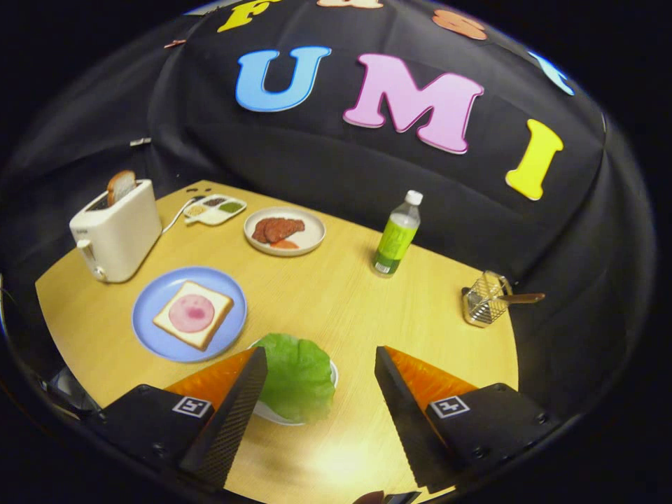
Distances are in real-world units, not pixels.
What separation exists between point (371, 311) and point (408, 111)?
55.8 cm

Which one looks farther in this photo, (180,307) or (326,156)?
(326,156)

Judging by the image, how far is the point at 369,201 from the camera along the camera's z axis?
66.7cm

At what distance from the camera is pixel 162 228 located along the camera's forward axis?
0.48 meters

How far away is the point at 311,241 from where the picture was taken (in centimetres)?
54.5

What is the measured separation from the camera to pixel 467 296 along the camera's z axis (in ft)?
1.44

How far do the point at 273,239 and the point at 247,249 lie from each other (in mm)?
65

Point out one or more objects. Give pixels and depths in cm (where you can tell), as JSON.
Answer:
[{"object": "toaster", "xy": [115, 234]}, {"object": "leafy greens", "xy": [297, 375]}, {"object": "green bottle", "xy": [396, 236], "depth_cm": 42.9}, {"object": "blue plate", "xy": [152, 327], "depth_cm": 25.3}, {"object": "wire basket", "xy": [487, 300]}, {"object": "small sectioned dish", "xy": [215, 208], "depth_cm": 58.3}]

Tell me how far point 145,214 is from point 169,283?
0.655 feet

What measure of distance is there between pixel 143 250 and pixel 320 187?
534 mm

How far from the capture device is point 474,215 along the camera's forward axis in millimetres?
582

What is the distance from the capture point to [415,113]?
463mm

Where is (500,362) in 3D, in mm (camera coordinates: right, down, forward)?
(329, 243, 314)

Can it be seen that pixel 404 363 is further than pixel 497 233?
No

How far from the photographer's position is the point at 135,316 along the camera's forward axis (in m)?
0.24

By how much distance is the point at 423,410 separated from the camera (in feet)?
0.22

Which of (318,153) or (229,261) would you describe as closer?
(229,261)

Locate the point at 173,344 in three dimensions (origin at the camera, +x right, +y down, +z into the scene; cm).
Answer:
(-23.8, 15.4, 24.7)
